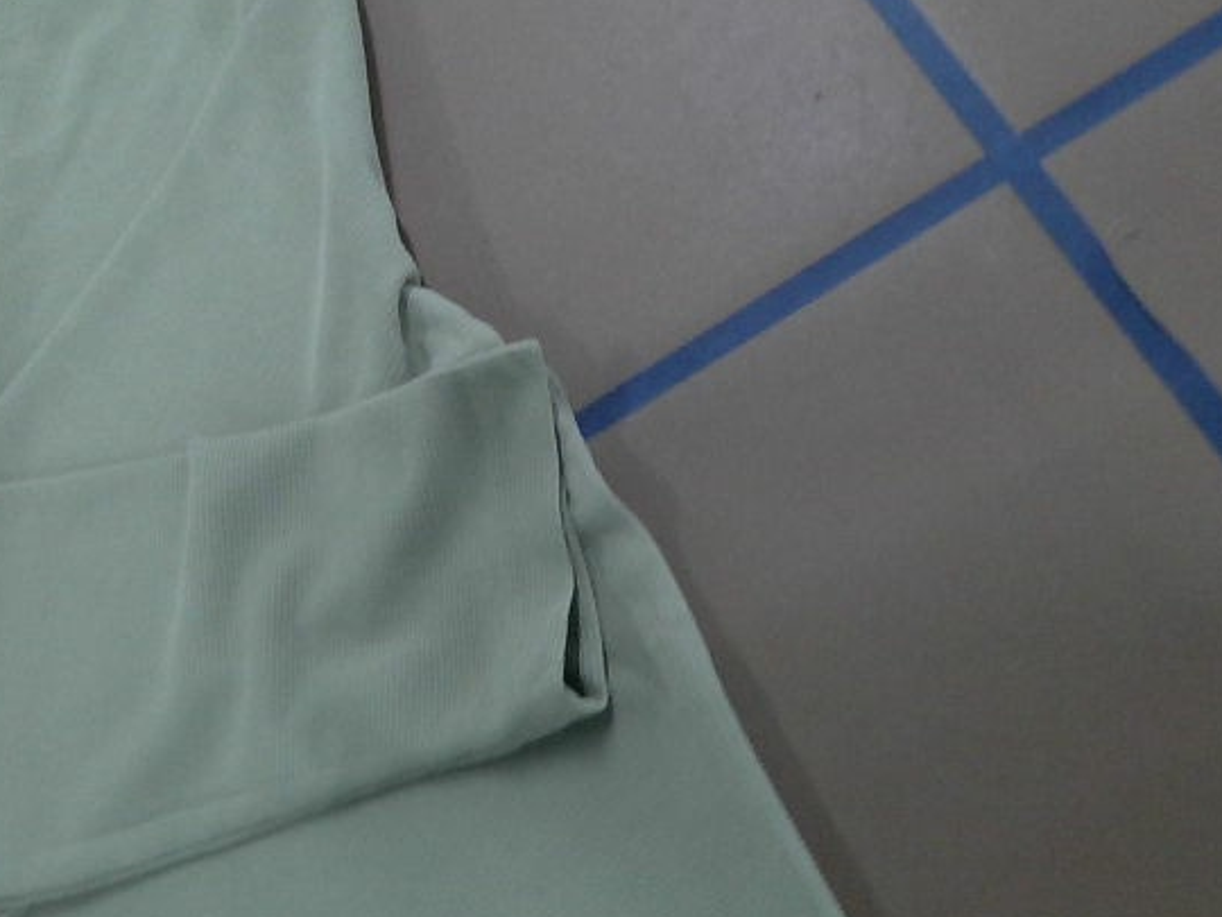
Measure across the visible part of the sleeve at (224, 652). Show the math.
Real size ≈ 13.1 cm
Endpoints: (174, 453), (268, 826)
Size in the image = √((268 - 174)² + (826 - 453)²) = 385 px
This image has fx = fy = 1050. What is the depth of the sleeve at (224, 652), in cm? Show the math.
Distance from the camera = focal length × real size / size in the image = 1050 × 13.1 / 385 = 35.7 cm
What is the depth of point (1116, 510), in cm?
26.9
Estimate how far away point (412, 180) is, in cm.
36.3
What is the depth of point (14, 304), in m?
0.409
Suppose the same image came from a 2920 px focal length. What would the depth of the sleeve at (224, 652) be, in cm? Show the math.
Distance from the camera = focal length × real size / size in the image = 2920 × 13.1 / 385 = 99.4 cm
